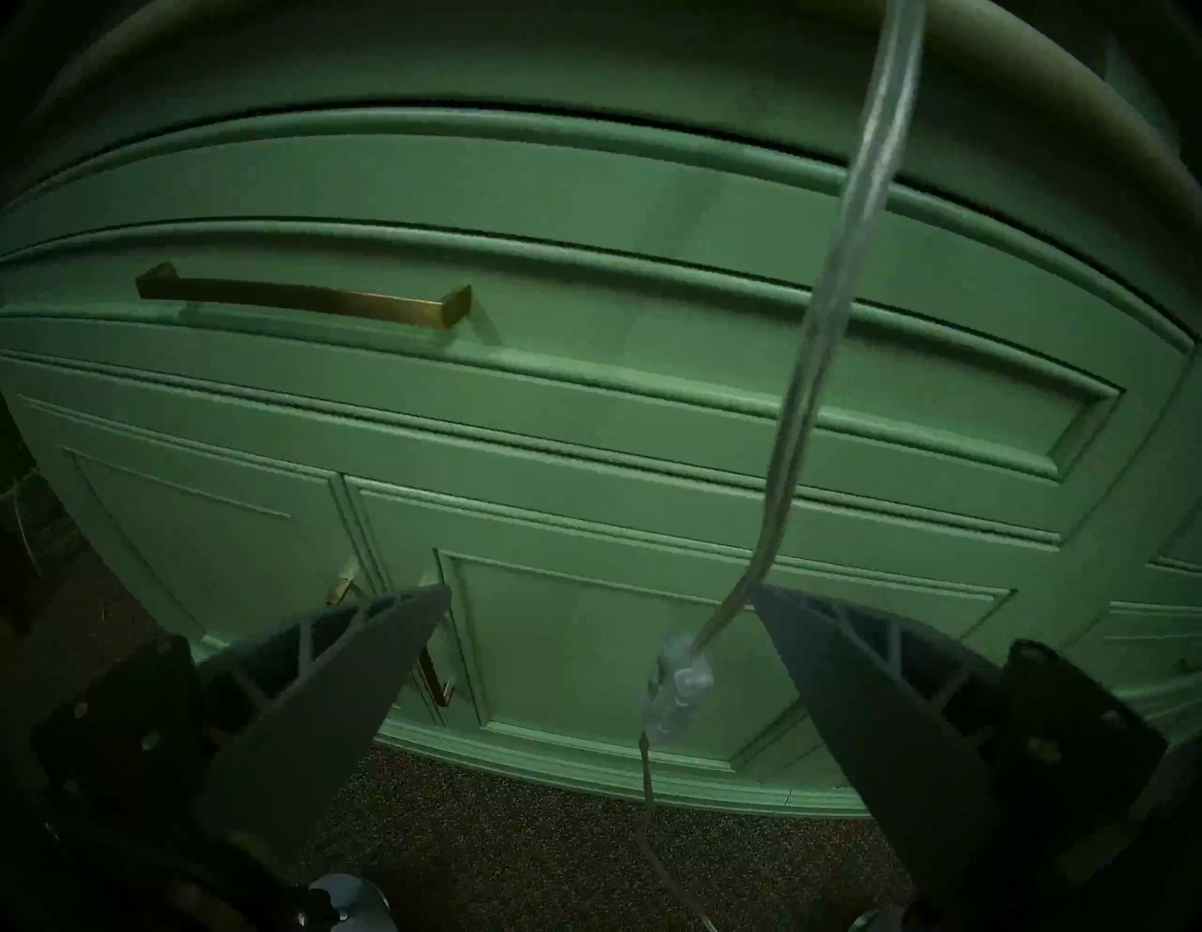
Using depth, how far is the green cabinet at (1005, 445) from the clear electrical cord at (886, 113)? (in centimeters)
18.9
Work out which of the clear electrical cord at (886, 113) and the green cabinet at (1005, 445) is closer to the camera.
clear electrical cord
